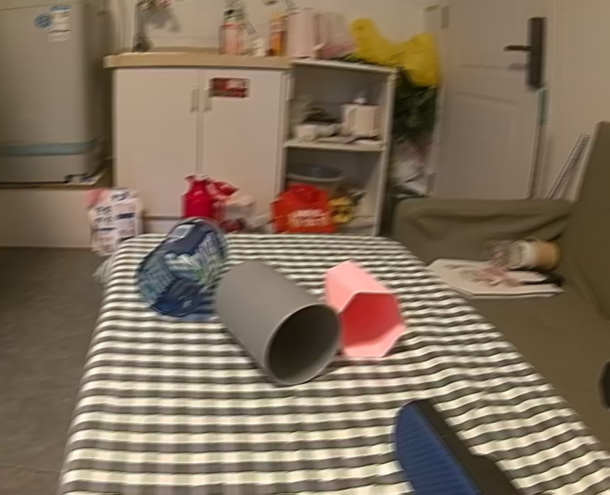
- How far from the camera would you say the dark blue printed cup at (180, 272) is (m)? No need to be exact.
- Approximately 0.43 metres.
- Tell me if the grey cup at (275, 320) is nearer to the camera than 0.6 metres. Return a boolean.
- True
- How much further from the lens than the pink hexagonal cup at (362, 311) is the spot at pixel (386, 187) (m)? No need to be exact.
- Approximately 1.94 metres.
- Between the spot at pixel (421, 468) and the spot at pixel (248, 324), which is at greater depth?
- The spot at pixel (248, 324).
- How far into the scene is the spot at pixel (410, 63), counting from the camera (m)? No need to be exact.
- Approximately 2.13 metres.
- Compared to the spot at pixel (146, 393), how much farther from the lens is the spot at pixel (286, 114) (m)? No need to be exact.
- Approximately 1.65 metres.
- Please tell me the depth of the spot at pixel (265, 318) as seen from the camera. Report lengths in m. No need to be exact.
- Approximately 0.35 metres.
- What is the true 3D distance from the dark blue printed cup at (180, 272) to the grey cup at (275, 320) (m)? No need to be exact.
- Approximately 0.13 metres.
